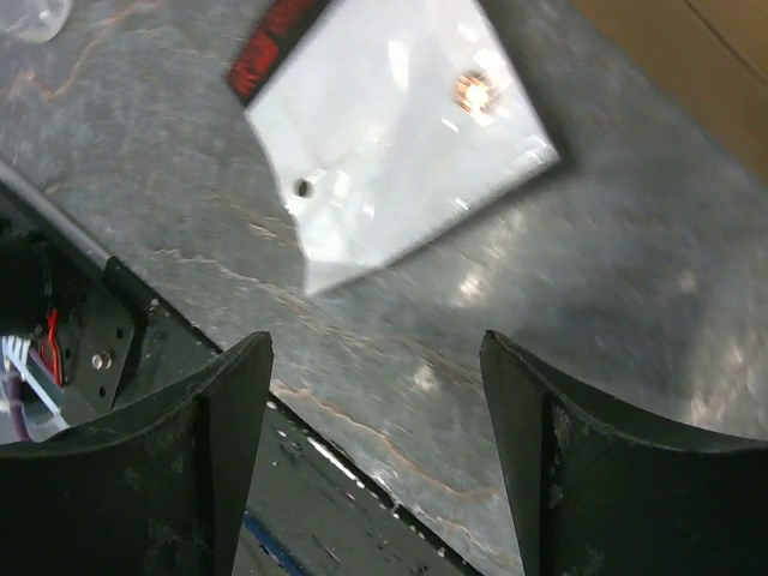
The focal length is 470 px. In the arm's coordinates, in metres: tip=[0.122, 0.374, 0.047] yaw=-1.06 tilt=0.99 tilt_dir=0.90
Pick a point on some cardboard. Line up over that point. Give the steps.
Cardboard: at (702, 48)
Going straight down, the gripper lands at: (420, 336)
Gap right in the image ≈ 0.091 m
Gap up in the image ≈ 0.084 m
Image right, in the arm's axes = (cos(yaw), sin(yaw)) = (cos(-1.06), sin(-1.06)) = (0.489, -0.872)
Image up, in the arm's axes = (-sin(yaw), cos(yaw)) = (0.872, 0.489)
Move = gap right * image right + gap up * image up = 0.091 * (0.489, -0.872) + 0.084 * (0.872, 0.489) = (0.118, -0.038) m
New position = tip + move = (0.122, 0.374) + (0.118, -0.038) = (0.240, 0.336) m
Length of the move = sqrt(0.118^2 + (-0.038)^2) = 0.124 m
Already lined up (within 0.02 m)? 0.124 >= 0.02, so no
